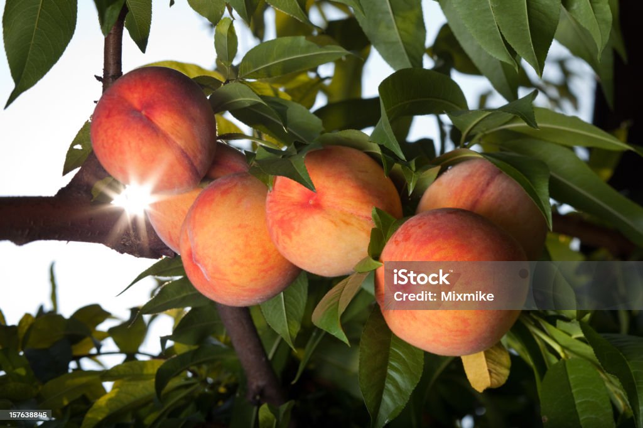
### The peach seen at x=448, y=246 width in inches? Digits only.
2.8

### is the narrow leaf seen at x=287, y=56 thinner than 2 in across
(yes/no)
Yes

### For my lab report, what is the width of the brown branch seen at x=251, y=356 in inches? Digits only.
0.6

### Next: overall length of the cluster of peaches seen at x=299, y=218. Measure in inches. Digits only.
9.1

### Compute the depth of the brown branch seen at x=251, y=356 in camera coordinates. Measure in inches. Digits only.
22.7

